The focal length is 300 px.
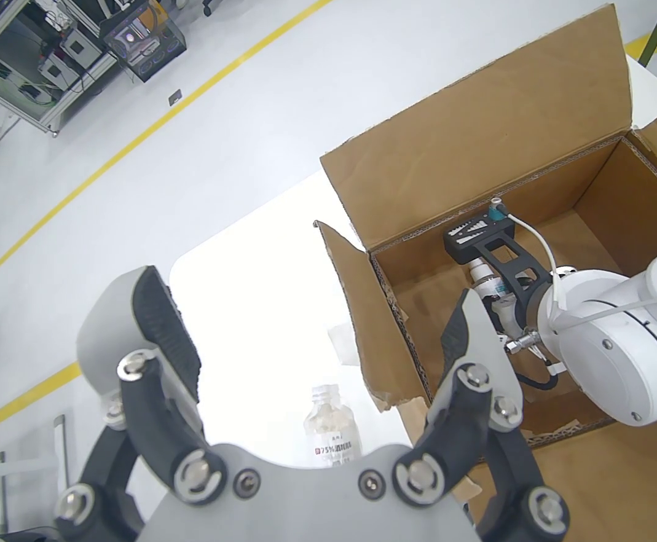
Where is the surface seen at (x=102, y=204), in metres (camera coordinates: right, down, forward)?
(-1.611, -0.480, 1.966)

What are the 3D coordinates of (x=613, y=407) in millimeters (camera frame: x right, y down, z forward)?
(191, 91, 189)

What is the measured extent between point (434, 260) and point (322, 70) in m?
1.661

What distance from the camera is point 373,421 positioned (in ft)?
1.435

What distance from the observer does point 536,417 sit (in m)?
0.362

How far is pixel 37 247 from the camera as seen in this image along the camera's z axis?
6.930 ft

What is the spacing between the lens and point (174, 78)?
7.062 ft

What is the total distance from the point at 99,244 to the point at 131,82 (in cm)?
160.3

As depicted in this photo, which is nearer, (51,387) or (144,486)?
(144,486)

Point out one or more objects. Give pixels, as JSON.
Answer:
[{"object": "small clear bottle", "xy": [331, 425]}]

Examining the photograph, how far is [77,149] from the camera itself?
2.370 meters

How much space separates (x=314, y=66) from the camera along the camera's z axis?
167.3 centimetres

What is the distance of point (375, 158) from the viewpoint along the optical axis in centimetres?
30.4

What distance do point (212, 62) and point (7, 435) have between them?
287.5 centimetres

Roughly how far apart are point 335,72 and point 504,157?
5.345 ft

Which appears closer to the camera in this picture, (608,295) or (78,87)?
(608,295)

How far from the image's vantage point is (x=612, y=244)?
1.271ft
